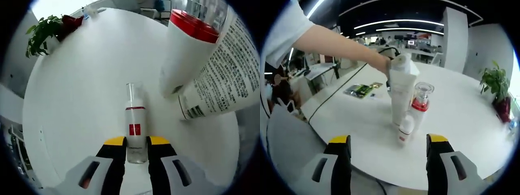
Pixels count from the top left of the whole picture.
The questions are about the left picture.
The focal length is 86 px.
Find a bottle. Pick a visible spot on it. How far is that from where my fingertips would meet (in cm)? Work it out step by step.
Where the fingertips would meet: pixel (130, 130), depth ≈ 12.4 cm
Bottle: pixel (135, 129), depth ≈ 10.1 cm
Ahead = object depth - fingertip depth = 10.1 - 12.4 = -2.3 cm
Right of the fingertips ≈ 0.7 cm
Down from the fingertips ≈ -1.1 cm
Total distance = √(ahead² + right² + down²) = √((-2.3)² + 0.7² + (-1.1)²) = 2.6 cm
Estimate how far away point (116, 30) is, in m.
0.251
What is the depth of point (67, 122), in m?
0.154
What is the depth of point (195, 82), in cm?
6.6
